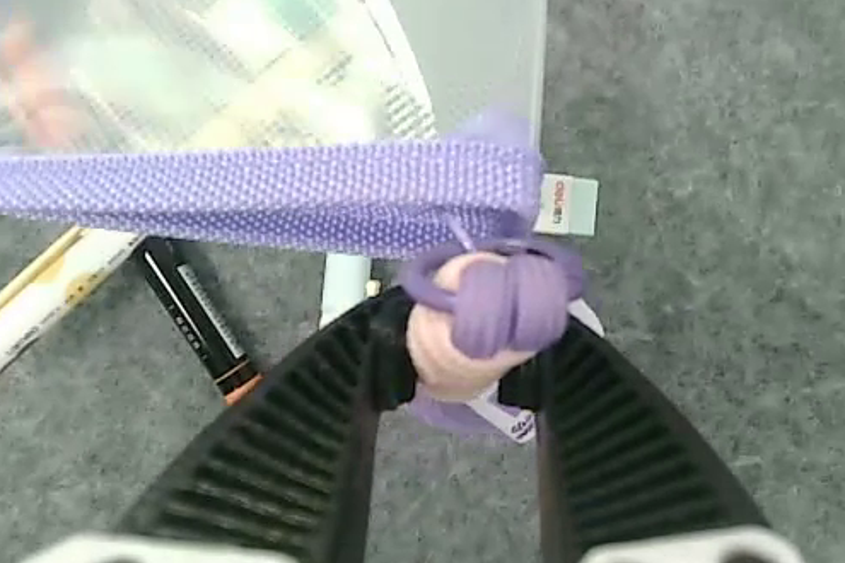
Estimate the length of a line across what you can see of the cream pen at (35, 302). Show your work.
Actual span ≈ 1.3 cm
Edge pixels: (15, 280), (54, 323)
Apparent span = √((54 - 15)² + (323 - 280)²) = 58 px
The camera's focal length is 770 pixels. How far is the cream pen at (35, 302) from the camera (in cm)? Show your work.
Depth = focal length · actual span / apparent span = 770 · 1.3 / 58 = 17.3 cm
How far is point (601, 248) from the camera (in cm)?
22.1
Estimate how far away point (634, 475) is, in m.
0.09
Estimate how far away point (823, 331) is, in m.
0.23
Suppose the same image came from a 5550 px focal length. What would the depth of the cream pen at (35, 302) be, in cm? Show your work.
Depth = focal length · actual span / apparent span = 5550 · 1.3 / 58 = 124.4 cm
